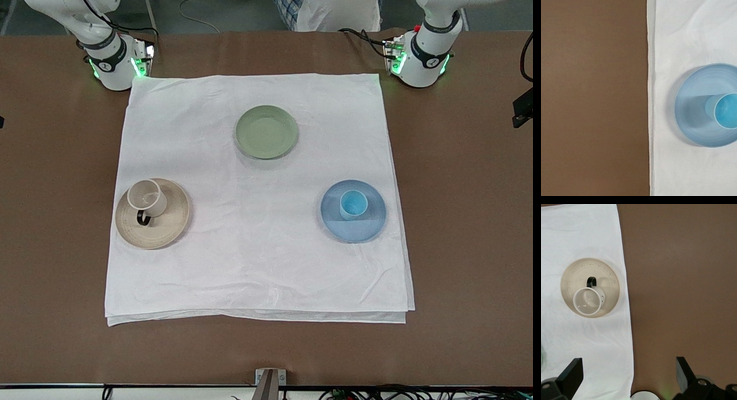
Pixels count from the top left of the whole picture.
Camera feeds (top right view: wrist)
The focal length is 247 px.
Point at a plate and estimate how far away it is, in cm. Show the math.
Position in the image: (694, 113)
Edges: (716, 64), (716, 146)
Apparent span = 146 − 64 = 82 px
True span ≈ 19.8 cm
Distance = focal length × true span / apparent span = 247 × 19.8 / 82 = 59.6 cm
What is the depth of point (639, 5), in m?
0.56
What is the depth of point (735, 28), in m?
0.56
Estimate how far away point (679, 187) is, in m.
0.64
